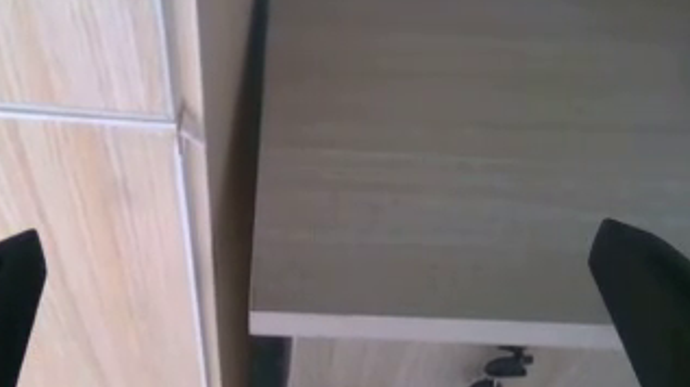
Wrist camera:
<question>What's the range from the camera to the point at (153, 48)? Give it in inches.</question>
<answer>The depth is 12.4 in.</answer>
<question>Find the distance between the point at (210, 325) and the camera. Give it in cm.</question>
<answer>50.2 cm, roughly.</answer>
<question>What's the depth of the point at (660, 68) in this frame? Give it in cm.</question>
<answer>It's about 60.0 cm away.</answer>
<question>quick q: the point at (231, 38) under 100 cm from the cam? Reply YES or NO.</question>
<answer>YES.</answer>
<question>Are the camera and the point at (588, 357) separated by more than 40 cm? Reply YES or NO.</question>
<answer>YES.</answer>
